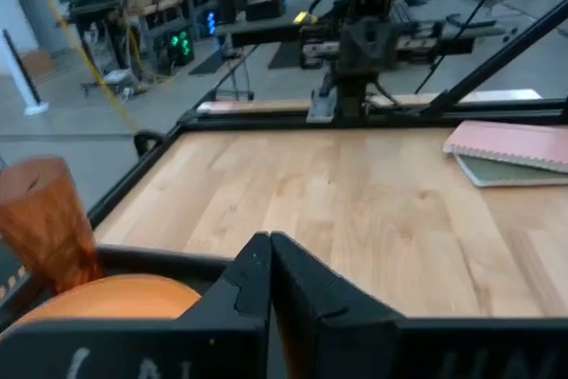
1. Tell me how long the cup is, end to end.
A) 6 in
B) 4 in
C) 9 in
A
